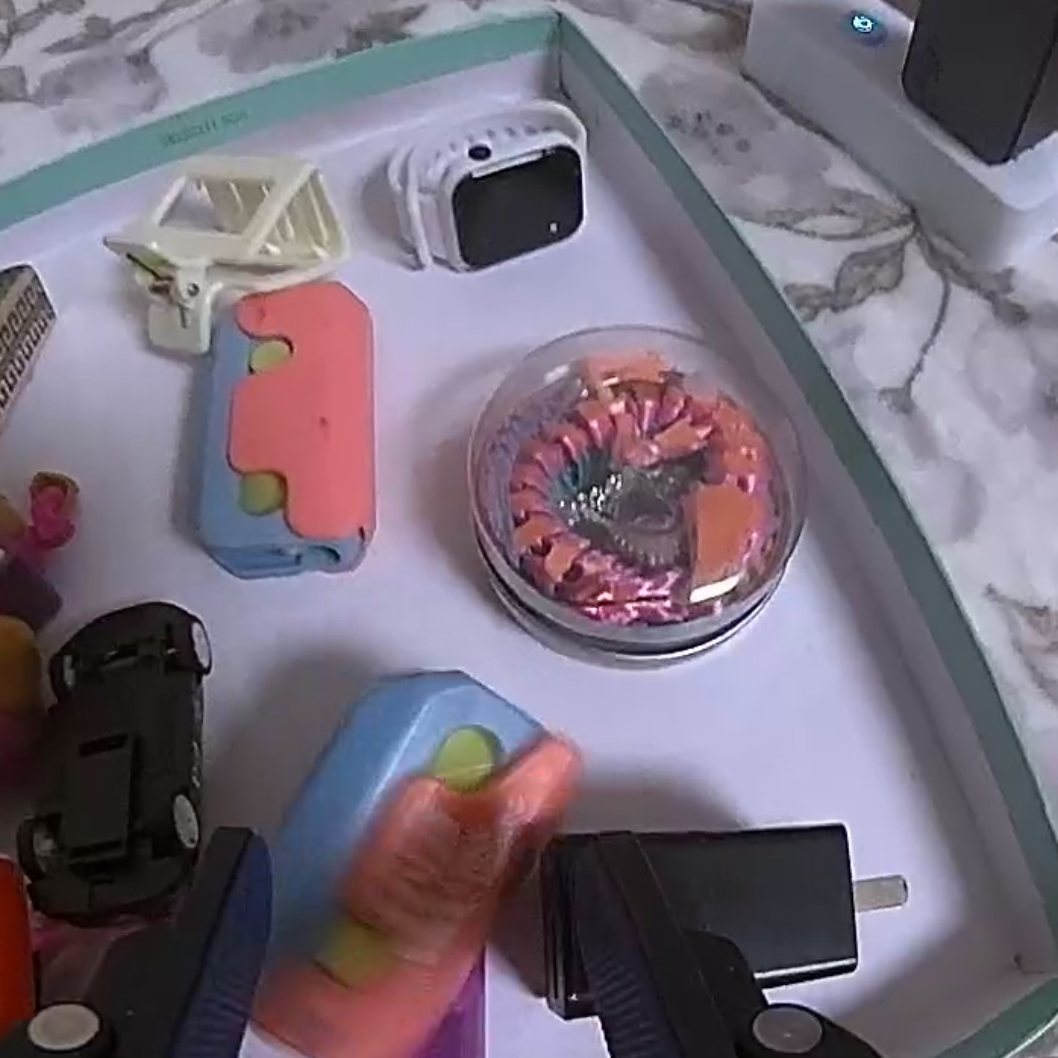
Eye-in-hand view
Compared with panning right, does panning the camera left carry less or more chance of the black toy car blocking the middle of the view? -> more
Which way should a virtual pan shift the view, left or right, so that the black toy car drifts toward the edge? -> right
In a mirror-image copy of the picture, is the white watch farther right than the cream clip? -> no
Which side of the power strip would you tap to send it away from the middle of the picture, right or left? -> left
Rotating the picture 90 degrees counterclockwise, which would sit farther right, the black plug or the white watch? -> the black plug
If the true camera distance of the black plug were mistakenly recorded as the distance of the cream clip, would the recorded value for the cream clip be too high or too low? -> too low
